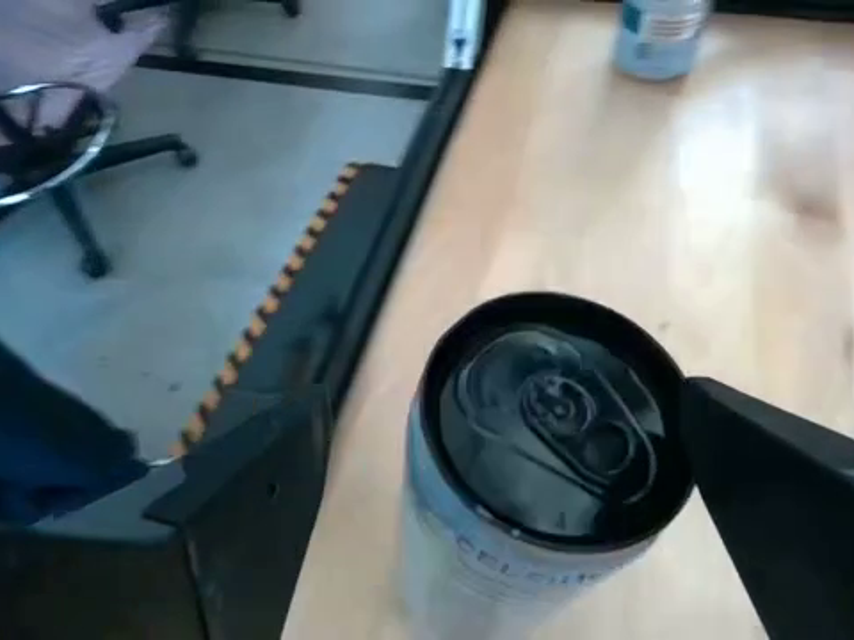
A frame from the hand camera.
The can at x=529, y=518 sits 1.9 centimeters from the gripper's fingertips.
